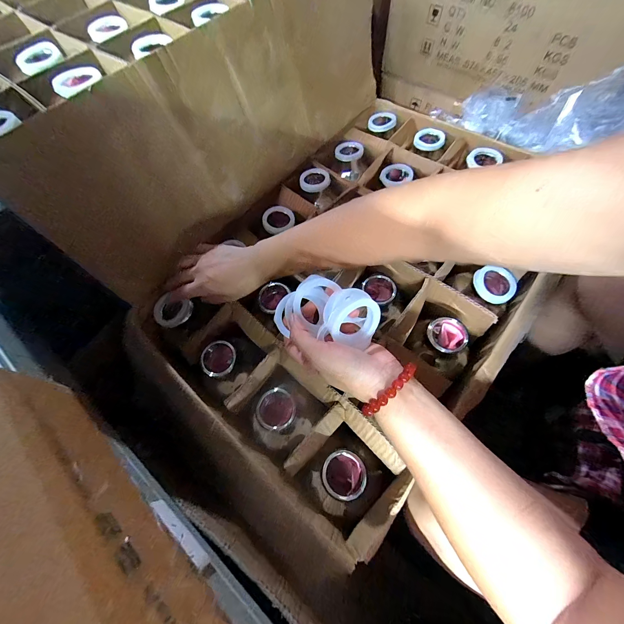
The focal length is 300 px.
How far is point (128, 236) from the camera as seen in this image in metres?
0.43

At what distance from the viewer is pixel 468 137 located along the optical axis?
0.58m

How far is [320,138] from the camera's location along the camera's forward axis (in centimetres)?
62.3

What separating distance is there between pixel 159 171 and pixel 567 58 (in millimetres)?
678

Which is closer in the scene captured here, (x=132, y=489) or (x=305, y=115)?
(x=132, y=489)

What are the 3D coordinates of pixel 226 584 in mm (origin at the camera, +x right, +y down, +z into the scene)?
(-87, 278, 303)

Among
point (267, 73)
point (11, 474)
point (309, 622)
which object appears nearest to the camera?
point (11, 474)

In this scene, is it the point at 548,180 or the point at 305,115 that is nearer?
the point at 548,180

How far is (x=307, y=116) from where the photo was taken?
1.785 feet

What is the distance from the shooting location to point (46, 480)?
0.475ft

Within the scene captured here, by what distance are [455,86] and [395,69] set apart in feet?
0.50

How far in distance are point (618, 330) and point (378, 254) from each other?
38.7 centimetres

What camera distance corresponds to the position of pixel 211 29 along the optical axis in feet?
1.28

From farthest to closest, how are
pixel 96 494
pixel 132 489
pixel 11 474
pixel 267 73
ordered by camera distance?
pixel 267 73 → pixel 132 489 → pixel 96 494 → pixel 11 474

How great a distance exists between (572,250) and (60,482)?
0.34m

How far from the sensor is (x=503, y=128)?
0.55 m

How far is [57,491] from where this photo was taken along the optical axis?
0.14 m

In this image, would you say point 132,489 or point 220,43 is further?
point 220,43

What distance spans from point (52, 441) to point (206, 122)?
435 millimetres

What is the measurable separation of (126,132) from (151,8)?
0.953 feet

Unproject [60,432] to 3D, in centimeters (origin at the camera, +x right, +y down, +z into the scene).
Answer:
(-16.0, 7.7, 18.9)

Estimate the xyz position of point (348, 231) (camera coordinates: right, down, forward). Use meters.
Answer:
(0.040, -0.088, 0.321)

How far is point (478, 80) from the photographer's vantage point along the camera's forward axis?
591 mm
